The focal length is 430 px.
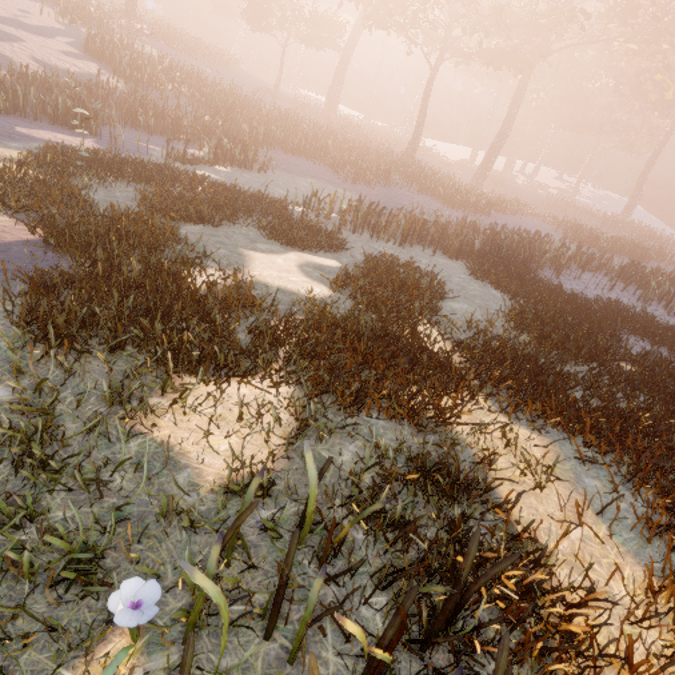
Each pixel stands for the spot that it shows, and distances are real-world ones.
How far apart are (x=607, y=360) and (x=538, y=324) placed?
184 cm

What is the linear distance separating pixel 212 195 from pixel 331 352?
8.40 meters

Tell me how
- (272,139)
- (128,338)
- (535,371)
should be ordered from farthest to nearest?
(272,139) > (535,371) > (128,338)

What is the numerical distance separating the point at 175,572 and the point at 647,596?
163 inches

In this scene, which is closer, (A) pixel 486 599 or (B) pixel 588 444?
(A) pixel 486 599

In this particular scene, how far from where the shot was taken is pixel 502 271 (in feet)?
48.6

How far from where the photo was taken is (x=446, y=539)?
3918 mm

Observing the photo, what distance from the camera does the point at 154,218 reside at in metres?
9.68

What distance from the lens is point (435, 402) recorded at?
599 cm

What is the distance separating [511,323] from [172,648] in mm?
9762

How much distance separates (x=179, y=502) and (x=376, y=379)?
3.16 metres

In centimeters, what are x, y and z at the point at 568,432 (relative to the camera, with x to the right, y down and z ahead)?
(352, 145, 637)

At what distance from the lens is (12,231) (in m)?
8.03

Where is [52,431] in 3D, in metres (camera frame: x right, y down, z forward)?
(-2.55, 0.85, 3.88)

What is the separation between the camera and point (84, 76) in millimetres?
21970

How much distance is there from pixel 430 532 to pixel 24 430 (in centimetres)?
384

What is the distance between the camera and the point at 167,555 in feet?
10.8

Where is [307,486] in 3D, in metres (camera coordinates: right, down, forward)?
(-0.30, 1.49, 4.26)

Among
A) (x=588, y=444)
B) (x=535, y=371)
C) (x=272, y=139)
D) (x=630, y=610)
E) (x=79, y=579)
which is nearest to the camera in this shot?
(x=79, y=579)

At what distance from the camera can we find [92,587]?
273 cm

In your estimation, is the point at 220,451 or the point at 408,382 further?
the point at 408,382

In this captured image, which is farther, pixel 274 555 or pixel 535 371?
pixel 535 371

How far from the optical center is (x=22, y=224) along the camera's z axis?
27.6ft
